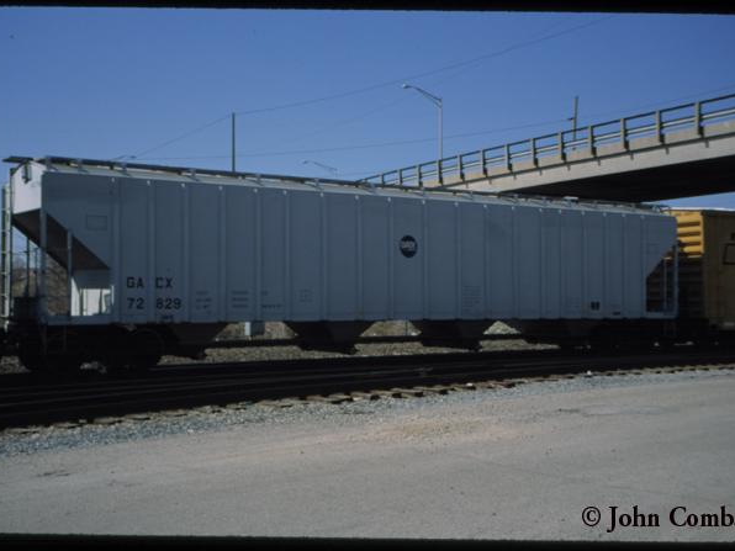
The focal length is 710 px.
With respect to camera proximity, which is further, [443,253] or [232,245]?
[443,253]

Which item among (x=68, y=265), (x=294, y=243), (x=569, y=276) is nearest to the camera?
(x=68, y=265)

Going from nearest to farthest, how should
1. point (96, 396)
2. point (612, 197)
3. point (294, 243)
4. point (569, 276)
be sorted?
point (96, 396), point (294, 243), point (569, 276), point (612, 197)

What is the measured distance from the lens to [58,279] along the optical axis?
1494 cm

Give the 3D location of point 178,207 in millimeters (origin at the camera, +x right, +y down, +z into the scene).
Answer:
(-3941, -1412, 14847)

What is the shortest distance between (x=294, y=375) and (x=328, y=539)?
10.1 metres

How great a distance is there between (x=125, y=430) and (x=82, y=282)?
6194 millimetres

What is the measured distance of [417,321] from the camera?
1849 cm

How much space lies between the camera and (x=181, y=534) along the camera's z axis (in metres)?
5.17

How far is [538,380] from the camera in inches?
575

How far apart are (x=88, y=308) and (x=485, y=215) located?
1019 centimetres

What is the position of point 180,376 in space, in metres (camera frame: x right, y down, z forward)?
(-3.74, 2.02, 14.26)

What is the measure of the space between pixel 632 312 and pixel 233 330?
1183 cm

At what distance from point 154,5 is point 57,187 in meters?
10.6

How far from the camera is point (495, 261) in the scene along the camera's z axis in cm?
1917

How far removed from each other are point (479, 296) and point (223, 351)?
24.9 feet

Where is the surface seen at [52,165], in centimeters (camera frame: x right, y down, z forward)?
(-609, -212, 1378)

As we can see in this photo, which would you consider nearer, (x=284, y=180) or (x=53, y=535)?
(x=53, y=535)

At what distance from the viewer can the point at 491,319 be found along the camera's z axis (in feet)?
62.8

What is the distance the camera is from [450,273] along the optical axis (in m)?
18.4

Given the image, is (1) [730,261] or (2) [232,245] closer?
(2) [232,245]

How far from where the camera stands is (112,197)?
14.2 m

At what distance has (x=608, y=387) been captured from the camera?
44.7 ft
